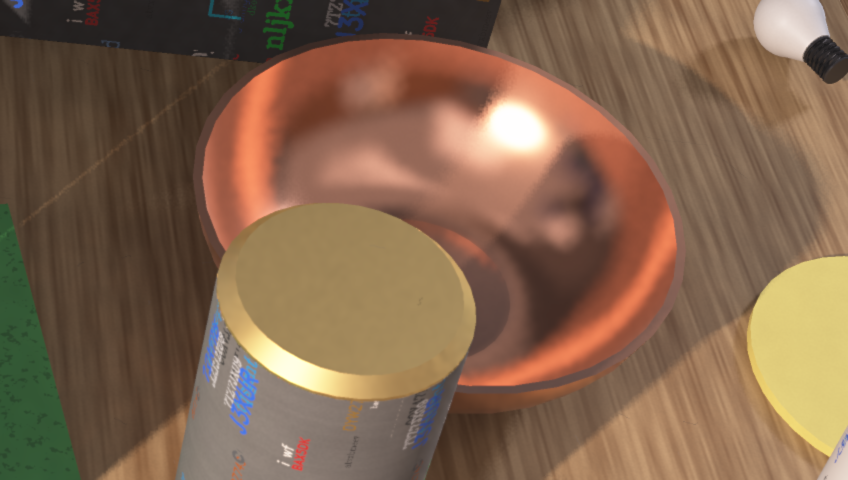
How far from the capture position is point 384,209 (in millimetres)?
703

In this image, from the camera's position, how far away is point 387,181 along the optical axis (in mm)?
709

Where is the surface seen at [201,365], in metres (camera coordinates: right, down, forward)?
(-0.057, 0.032, 0.526)

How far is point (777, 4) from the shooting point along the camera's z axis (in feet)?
2.628

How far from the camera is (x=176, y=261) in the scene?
2.205 feet

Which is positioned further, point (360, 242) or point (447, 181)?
point (447, 181)

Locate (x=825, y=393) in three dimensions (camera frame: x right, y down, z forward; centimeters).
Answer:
(13.5, 5.1, 68.7)

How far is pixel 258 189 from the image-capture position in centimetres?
67.8

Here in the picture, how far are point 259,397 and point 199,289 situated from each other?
0.170 m

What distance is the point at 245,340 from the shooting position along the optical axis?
49.6 centimetres

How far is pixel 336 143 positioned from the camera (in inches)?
27.68

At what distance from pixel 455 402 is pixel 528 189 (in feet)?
0.420

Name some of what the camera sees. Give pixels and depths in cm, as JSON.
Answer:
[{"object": "bowl", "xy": [473, 183], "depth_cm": 71.3}]

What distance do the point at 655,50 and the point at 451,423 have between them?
0.721 feet

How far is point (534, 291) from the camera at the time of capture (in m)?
0.690

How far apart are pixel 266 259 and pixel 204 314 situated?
152 millimetres

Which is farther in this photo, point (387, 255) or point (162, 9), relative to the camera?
point (162, 9)
